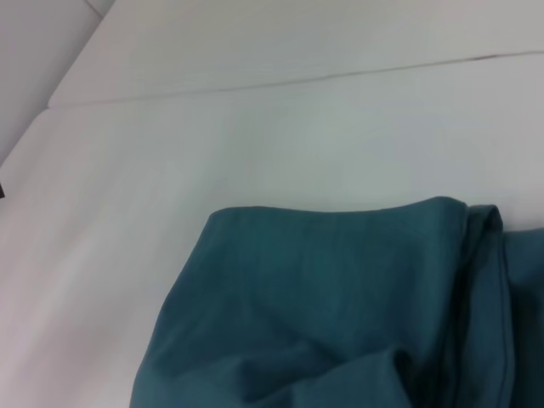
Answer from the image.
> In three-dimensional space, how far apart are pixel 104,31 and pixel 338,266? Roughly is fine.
My estimate is 74 cm.
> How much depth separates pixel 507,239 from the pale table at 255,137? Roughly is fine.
Something like 21 cm.
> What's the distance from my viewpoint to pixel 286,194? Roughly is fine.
It's roughly 43 cm from the lens.
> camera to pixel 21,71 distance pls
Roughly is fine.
Roughly 85 cm.
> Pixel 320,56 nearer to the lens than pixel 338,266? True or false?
False.
